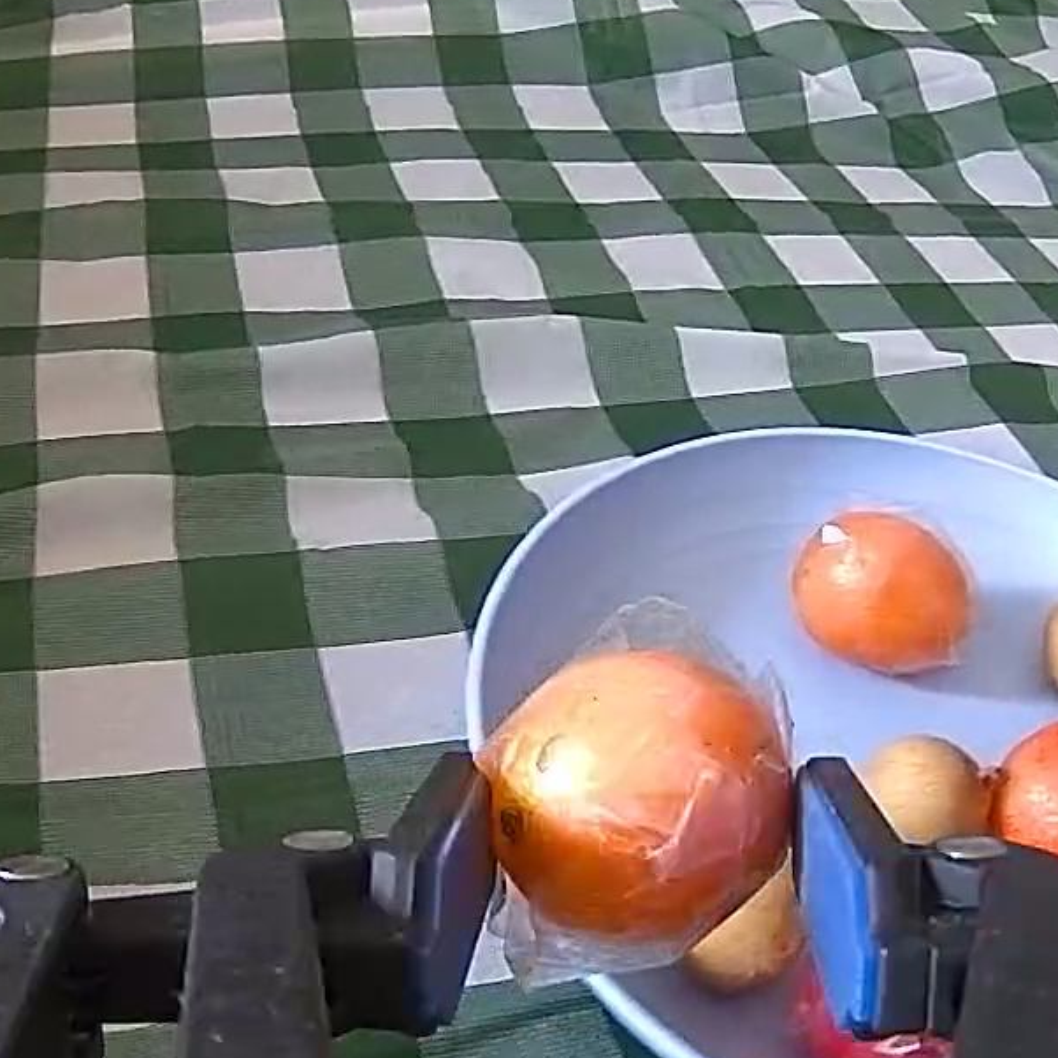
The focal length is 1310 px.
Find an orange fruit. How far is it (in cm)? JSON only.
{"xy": [883, 596], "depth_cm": 28.1}
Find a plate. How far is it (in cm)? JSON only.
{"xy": [698, 524], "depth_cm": 30.9}
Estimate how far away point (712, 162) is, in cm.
50.9
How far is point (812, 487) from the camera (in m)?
0.326
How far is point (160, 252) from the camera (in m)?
0.384
